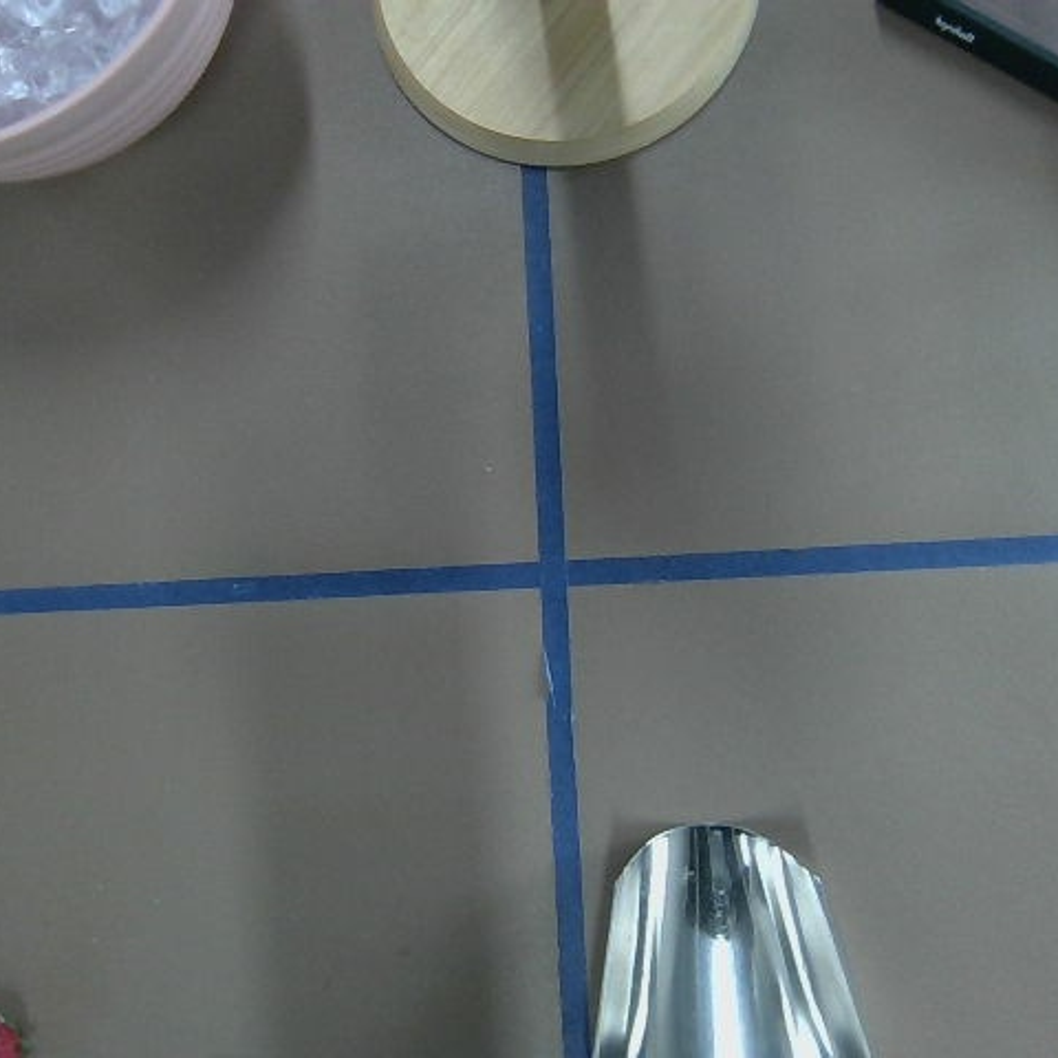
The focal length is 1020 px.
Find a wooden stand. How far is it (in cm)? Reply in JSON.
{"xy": [541, 82], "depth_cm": 38.8}
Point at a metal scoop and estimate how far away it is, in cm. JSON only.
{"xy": [724, 968], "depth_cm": 35.6}
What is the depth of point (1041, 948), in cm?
36.1
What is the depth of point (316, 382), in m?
0.401
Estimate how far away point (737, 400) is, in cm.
38.4
